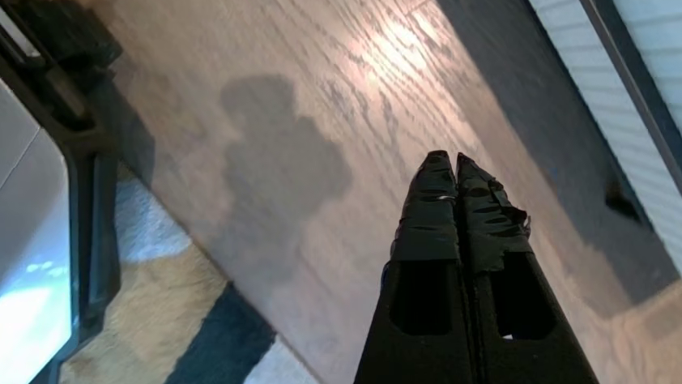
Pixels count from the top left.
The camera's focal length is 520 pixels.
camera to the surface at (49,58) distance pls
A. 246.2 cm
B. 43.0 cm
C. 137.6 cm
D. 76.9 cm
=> B
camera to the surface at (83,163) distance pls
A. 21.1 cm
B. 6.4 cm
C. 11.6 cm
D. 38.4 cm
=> D
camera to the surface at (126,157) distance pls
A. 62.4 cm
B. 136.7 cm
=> A
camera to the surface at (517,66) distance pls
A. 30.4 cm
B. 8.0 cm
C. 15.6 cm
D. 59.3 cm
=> D
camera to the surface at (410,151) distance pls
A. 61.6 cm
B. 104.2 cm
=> A
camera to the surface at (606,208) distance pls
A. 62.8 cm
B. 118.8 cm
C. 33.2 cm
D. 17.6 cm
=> A
